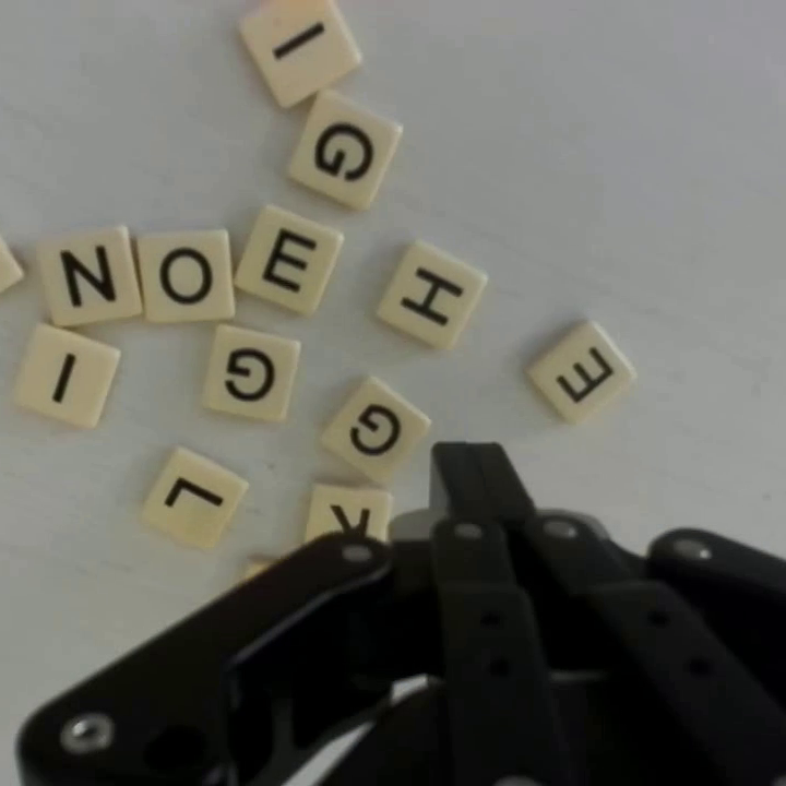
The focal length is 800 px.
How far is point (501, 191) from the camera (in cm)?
17.1
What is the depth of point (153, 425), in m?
0.18
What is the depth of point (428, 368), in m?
0.18
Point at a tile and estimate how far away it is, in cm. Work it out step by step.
Location: (346, 149)
Opposite edges: (324, 194), (362, 108)
Apparent span = √((362 − 324)² + (194 − 108)²) = 94 px
Actual span ≈ 1.8 cm
Distance from the camera = focal length × actual span ÷ apparent span = 800 × 1.8 ÷ 94 = 15.3 cm
